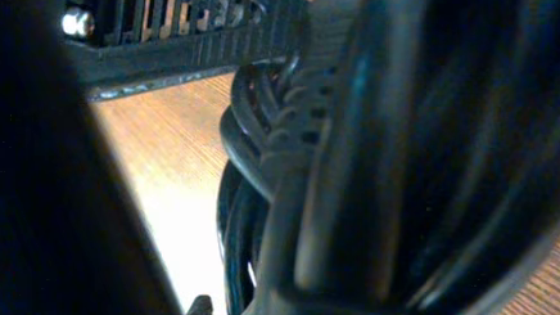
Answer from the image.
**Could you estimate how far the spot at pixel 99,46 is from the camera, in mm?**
106 mm

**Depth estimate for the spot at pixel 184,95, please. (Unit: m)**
0.342 m

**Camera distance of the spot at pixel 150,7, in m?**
0.111 m

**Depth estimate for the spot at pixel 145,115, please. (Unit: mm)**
379 mm

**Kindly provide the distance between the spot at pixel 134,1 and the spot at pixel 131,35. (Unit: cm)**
0.9 cm

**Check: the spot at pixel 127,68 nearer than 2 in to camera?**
nope

